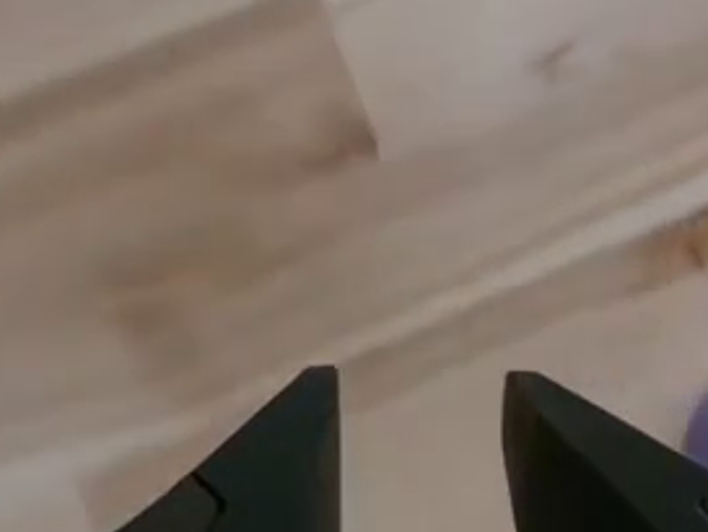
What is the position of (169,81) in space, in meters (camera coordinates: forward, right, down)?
(0.189, -0.042, -0.042)

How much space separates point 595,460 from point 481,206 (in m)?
0.138

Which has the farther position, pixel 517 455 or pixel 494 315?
pixel 494 315

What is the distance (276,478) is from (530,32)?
16.4 centimetres

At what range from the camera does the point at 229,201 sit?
19.5 centimetres

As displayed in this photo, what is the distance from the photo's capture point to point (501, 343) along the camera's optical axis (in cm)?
21.6

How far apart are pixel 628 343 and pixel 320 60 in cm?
11.0

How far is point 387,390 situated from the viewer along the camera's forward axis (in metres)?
0.210

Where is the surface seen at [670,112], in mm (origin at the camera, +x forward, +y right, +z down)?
(219, 82, -40)

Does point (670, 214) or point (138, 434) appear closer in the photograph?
point (138, 434)

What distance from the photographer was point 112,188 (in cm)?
18.9

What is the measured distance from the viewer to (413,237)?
0.207 m

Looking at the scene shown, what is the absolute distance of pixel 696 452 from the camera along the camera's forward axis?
224mm

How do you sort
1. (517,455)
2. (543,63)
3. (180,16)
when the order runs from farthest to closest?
(543,63) → (180,16) → (517,455)

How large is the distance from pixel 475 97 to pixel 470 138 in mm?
10

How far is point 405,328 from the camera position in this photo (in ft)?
0.687

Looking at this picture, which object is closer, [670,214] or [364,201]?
[364,201]

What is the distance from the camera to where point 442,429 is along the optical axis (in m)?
0.215

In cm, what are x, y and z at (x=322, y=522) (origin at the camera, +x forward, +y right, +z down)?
(7.4, -0.3, 2.2)

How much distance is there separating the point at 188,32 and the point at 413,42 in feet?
0.175

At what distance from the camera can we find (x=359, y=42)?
0.649ft

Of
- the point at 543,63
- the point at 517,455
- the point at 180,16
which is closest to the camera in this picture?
the point at 517,455

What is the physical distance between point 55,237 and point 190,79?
4.7 centimetres
